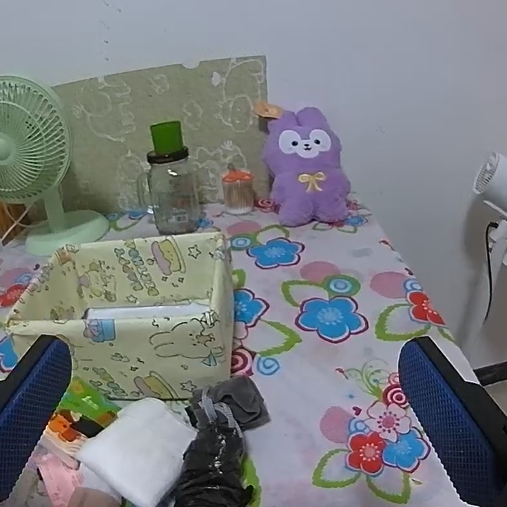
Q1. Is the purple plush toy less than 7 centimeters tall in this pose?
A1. no

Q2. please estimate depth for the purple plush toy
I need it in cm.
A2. approximately 66.0 centimeters

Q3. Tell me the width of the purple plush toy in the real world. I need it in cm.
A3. approximately 11.9 centimeters

